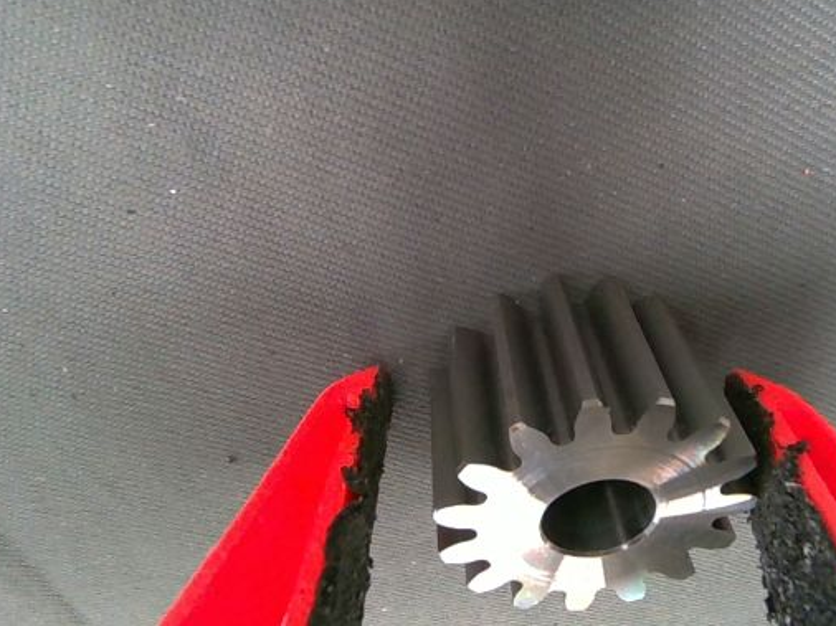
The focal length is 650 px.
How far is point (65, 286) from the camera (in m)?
0.086
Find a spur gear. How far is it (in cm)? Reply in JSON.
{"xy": [589, 451], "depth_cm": 7.6}
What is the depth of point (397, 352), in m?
0.096
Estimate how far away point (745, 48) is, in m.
0.078
